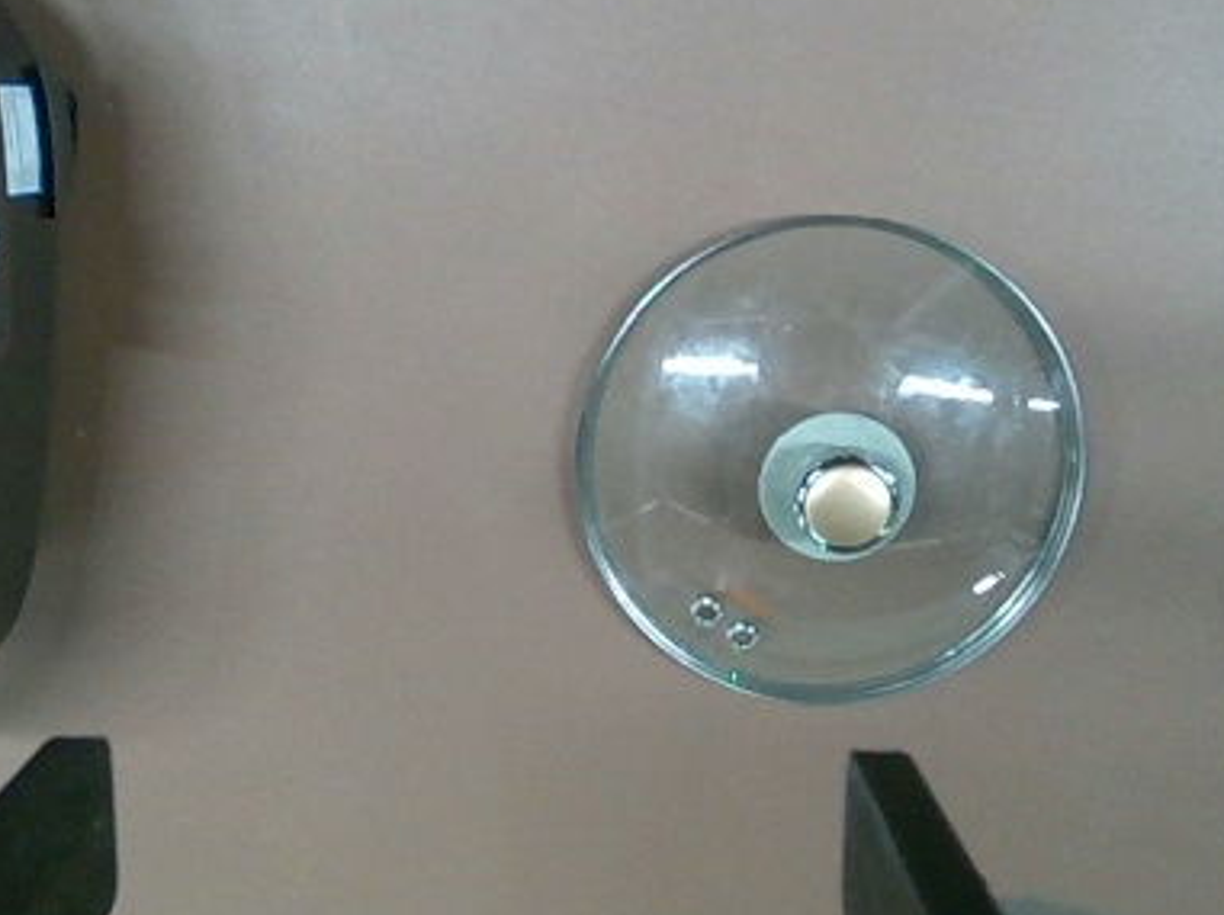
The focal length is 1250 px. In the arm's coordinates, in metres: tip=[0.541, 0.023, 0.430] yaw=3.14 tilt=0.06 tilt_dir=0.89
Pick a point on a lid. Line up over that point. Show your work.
Lid: pixel (830, 438)
Where the gripper would land: (575, 352)
Offset right in the image ≈ 0.114 m
Offset up in the image ≈ -0.035 m
Image right, in the arm's axes = (cos(yaw), sin(yaw)) = (cos(3.14), sin(3.14)) = (-1.000, 0.002)
Image up, in the arm's axes = (-sin(yaw), cos(yaw)) = (-0.002, -1.000)
Move = offset right × image right + offset up × image up = 0.114 × (-1.000, 0.002) + (-0.035) × (-0.002, -1.000) = (-0.114, 0.035) m
New position = tip + move = (0.541, 0.023) + (-0.114, 0.035) = (0.427, 0.058) m
Distance to move = √((-0.114)² + 0.035²) = 0.119 m
Lined up already (within 0.02 m)? 0.119 ≥ 0.02, so no
